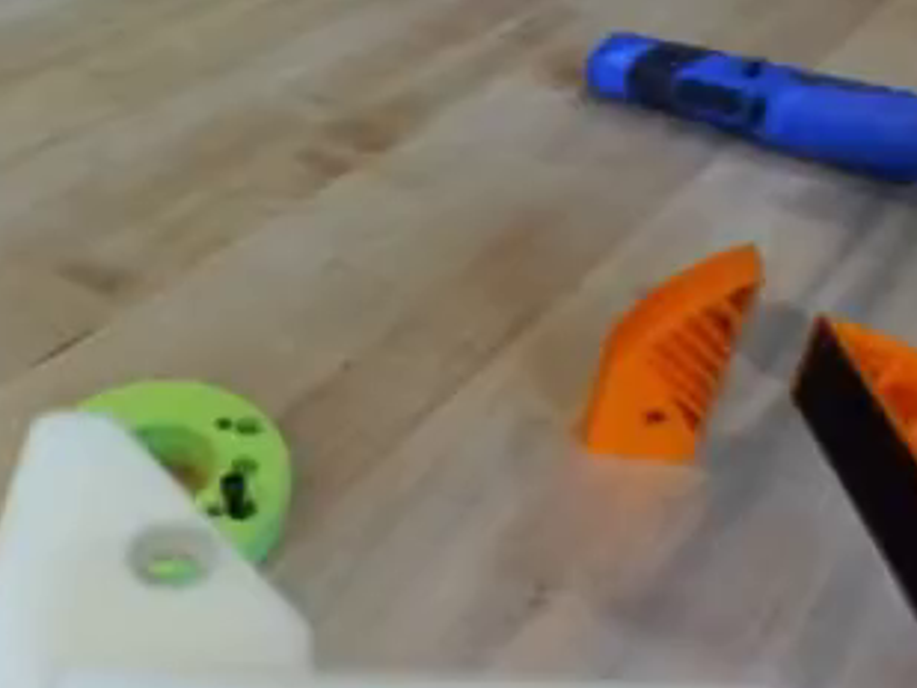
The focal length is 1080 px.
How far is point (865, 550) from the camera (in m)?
0.375
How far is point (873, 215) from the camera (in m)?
0.553
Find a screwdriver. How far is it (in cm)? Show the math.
Position in the image: (859, 126)
Endpoints: (796, 157), (813, 75)
Size in the image = sqrt((813 - 796)^2 + (157 - 75)^2) = 84 px
Actual size ≈ 4.3 cm
Distance = focal length * actual size / size in the image = 1080 * 4.3 / 84 = 55.3 cm
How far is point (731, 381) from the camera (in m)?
0.443
